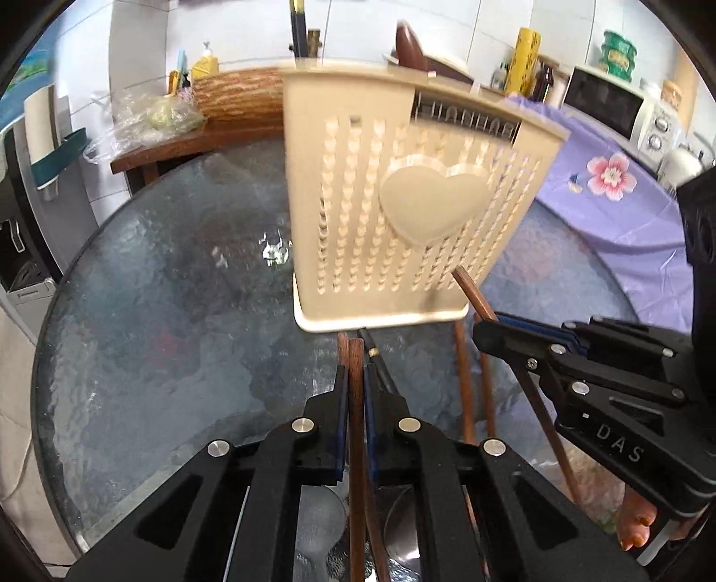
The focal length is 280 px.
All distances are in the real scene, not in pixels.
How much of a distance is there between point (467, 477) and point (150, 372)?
0.19m

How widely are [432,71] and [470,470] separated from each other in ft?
3.11

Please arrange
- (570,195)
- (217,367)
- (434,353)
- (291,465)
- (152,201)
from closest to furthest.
(291,465), (217,367), (434,353), (152,201), (570,195)

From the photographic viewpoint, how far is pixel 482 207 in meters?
0.12

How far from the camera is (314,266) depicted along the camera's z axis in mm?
141

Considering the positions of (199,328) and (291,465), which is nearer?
(291,465)

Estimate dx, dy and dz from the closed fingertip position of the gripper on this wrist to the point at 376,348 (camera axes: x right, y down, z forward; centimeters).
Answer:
(1.2, -0.4, 4.5)

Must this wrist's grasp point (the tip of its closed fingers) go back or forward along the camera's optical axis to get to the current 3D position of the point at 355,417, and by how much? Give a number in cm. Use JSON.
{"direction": "back", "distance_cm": 2.2}

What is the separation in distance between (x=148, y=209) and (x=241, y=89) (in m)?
0.39

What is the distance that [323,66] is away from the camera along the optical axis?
6.5cm

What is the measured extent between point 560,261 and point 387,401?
348 millimetres

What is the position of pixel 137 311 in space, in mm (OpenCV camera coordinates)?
(-181, 9, 171)

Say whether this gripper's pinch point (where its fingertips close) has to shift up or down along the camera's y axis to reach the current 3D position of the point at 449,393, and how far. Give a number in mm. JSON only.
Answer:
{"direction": "down", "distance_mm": 25}

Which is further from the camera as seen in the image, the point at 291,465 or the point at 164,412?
the point at 164,412

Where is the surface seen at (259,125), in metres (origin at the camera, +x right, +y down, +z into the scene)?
(-0.225, -0.403, 0.508)

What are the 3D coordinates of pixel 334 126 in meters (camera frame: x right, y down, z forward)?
(-0.008, -0.063, 0.084)

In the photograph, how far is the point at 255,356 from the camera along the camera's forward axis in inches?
6.53

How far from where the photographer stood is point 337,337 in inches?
7.18

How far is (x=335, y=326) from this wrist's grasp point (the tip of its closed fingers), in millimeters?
57

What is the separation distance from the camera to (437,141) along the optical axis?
0.307 feet

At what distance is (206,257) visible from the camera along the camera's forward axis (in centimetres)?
22.0

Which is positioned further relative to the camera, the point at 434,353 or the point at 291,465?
the point at 434,353

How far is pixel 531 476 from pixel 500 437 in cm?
11.7

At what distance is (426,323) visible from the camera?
0.20 metres

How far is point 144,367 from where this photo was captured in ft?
0.47

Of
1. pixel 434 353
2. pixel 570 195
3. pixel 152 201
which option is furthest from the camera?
pixel 570 195

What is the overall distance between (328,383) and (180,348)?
106mm
